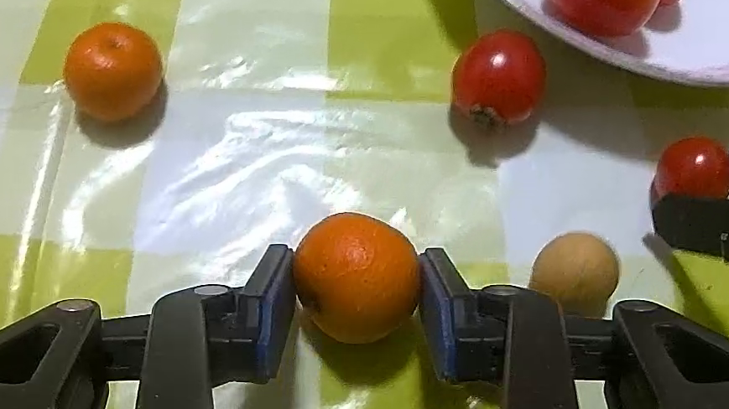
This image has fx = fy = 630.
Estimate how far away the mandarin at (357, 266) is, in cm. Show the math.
Real size ≈ 3.2 cm
Opposite edges: (357, 213), (357, 344)
Apparent size = 344 - 213 = 131 px
Depth = focal length · real size / apparent size = 630 · 3.2 / 131 = 15.4 cm
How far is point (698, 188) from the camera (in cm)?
18.3
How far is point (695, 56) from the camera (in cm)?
22.7
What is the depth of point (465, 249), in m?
0.19
